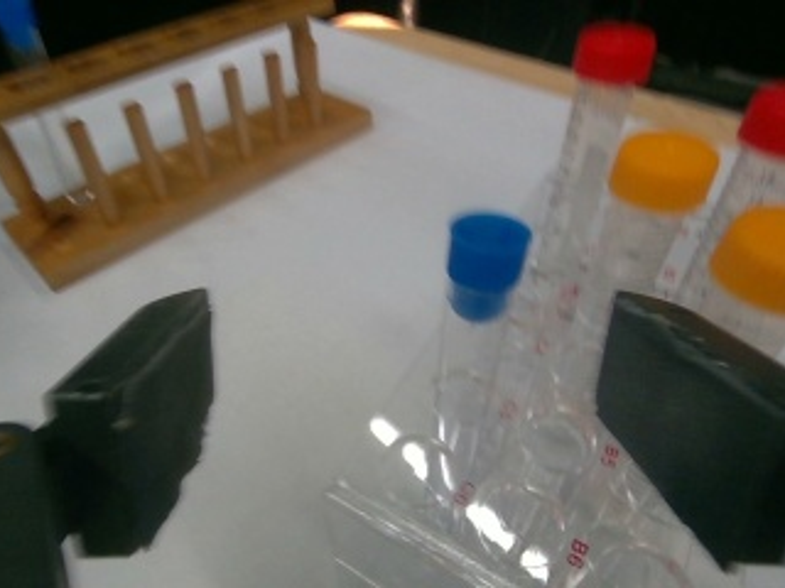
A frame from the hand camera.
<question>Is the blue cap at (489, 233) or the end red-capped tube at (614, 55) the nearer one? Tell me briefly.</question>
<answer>Should be the blue cap.</answer>
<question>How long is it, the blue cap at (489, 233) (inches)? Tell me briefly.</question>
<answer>I'd say 0.9 inches.</answer>
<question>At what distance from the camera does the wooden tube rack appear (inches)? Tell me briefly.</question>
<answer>Depth: 12.9 inches.</answer>
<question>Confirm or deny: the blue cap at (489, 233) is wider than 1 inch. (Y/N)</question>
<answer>N.</answer>
